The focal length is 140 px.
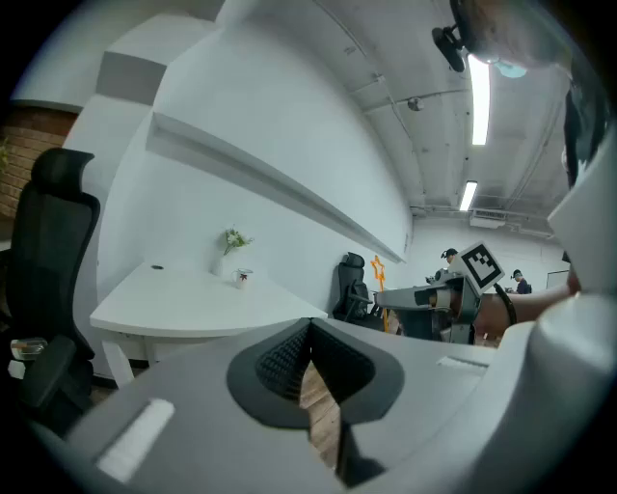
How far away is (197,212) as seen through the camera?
700 mm

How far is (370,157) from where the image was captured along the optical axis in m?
1.75

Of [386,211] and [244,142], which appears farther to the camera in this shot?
[386,211]

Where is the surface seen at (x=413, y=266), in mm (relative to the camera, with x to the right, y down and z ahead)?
(3431, 677, 4158)

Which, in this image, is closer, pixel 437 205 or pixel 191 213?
pixel 191 213

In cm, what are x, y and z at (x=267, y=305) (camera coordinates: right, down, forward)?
(-18.2, 26.4, 60.8)

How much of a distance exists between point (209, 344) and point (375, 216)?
219.5 centimetres

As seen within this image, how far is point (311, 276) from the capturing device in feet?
4.61

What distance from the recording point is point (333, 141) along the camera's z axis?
3.901 feet

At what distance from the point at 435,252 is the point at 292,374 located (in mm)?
5370

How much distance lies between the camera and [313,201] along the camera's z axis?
126.6 cm

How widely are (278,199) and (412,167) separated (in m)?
3.04

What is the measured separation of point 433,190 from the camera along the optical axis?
293.7 cm

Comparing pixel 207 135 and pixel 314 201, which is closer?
pixel 207 135

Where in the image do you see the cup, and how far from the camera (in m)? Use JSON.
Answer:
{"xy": [243, 279], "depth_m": 0.662}

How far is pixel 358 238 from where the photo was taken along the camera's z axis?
197.9 cm

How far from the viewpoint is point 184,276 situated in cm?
59.2

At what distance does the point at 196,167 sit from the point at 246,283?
0.72m
